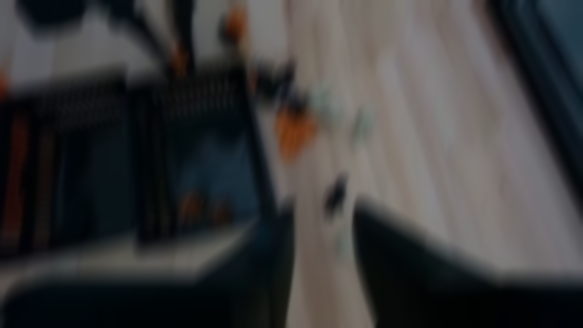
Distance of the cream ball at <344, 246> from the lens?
about 10.7 inches
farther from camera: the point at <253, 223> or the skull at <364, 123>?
the skull at <364, 123>
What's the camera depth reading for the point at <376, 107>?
about 12.7 inches
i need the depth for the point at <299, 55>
about 13.6 inches
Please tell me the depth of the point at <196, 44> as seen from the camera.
about 13.7 inches
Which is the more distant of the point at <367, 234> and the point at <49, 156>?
the point at <49, 156>
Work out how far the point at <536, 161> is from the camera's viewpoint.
about 11.9 inches
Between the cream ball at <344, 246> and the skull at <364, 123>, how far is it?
about 4.8 inches
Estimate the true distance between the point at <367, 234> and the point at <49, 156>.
about 13.1 inches
